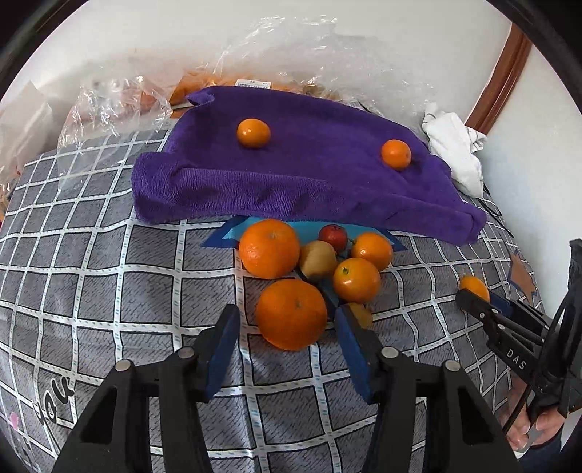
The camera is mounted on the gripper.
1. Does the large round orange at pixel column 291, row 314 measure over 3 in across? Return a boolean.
false
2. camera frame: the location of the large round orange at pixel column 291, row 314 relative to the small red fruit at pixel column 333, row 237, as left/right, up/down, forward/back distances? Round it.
1 in to the left, 2 in down and 2 in back
